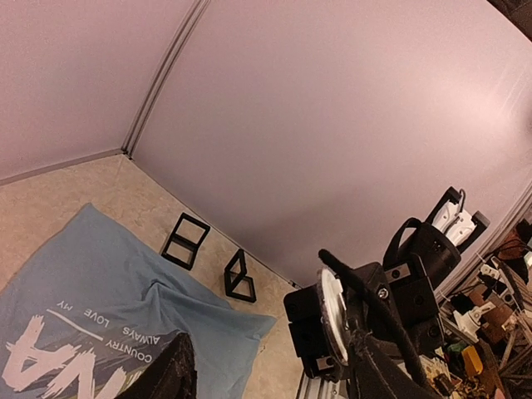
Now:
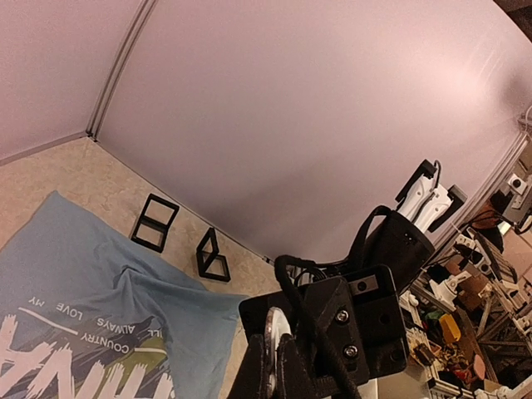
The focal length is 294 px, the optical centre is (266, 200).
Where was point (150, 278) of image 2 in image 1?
[177, 293]
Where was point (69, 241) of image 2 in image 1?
[101, 252]
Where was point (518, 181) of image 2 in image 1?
out of view
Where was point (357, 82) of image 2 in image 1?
[386, 112]
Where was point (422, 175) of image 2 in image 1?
[448, 201]
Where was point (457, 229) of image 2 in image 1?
[482, 258]
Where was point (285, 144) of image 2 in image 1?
[316, 171]
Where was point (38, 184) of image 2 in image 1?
[73, 195]
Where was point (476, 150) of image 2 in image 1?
[502, 179]
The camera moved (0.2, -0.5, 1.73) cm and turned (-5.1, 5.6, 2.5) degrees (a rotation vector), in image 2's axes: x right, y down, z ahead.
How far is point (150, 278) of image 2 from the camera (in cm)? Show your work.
Same point in image 1: (177, 293)
Lens distortion: too large to triangulate
Estimated depth ~ 47.4 cm
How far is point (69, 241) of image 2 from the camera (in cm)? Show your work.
Same point in image 1: (101, 252)
Lens distortion: too large to triangulate
Estimated depth ~ 43.5 cm
